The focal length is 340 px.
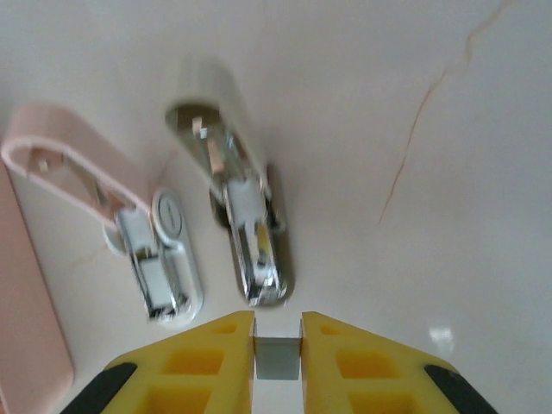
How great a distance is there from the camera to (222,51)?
157 millimetres

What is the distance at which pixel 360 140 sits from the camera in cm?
15.2

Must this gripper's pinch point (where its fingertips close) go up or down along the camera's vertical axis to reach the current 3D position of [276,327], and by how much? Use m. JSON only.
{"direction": "down", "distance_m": 0.025}

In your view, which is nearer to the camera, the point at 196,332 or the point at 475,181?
the point at 196,332

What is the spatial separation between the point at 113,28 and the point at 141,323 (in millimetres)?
147

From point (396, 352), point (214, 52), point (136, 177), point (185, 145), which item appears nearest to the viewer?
point (396, 352)

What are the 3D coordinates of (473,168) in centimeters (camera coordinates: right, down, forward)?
(8.7, -1.7, 14.6)

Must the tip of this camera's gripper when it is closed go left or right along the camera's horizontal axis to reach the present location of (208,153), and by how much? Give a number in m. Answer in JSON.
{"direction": "left", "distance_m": 0.023}

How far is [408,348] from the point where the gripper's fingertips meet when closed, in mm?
36

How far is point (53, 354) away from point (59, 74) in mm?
142

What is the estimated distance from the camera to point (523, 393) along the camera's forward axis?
152 millimetres

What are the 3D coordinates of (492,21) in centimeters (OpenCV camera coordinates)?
(9.1, -7.8, 14.0)

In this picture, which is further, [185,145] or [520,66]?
[520,66]

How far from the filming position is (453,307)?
15.3cm

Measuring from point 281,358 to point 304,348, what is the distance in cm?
1.0

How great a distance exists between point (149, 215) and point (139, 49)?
0.271 feet

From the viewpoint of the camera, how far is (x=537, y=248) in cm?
14.6

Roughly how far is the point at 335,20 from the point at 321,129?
0.048m

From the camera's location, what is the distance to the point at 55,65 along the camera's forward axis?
0.169m

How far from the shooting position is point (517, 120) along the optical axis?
142 millimetres

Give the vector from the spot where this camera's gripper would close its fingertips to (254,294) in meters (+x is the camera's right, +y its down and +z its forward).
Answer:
(-0.010, 0.005, 0.055)

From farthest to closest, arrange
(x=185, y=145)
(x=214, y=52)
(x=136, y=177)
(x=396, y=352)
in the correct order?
1. (x=214, y=52)
2. (x=136, y=177)
3. (x=185, y=145)
4. (x=396, y=352)

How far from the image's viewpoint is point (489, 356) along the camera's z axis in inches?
6.01

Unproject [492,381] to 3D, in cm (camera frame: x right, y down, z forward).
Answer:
(10.0, 8.0, 15.3)

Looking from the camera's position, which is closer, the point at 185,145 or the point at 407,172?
the point at 185,145

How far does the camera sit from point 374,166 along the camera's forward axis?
0.152m

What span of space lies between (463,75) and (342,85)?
0.167 ft
